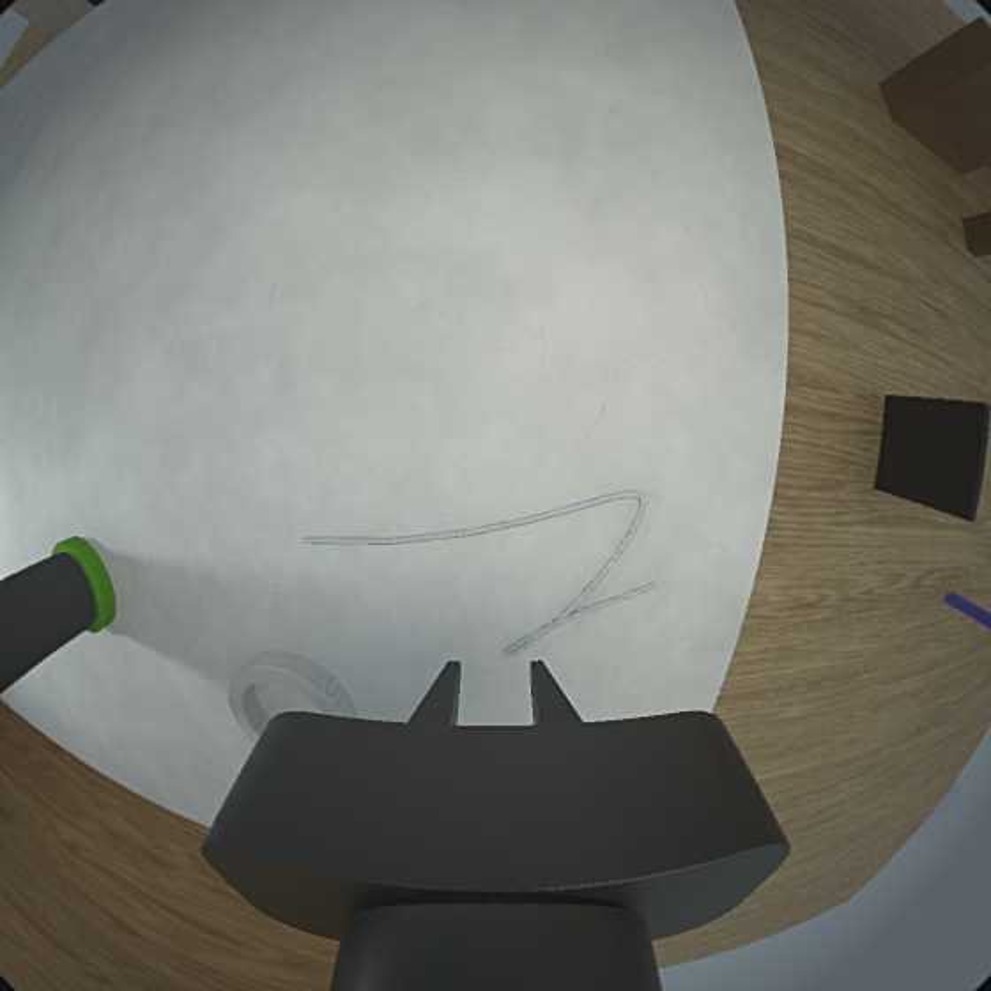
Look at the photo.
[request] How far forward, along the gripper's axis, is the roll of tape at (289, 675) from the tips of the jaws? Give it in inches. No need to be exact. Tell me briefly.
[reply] Roughly 3 inches ahead of the tips.
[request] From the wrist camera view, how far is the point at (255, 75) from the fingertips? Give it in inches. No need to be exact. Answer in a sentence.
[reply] I'd put it at 17 inches.
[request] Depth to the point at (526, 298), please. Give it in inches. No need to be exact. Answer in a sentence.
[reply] That's 9 inches.
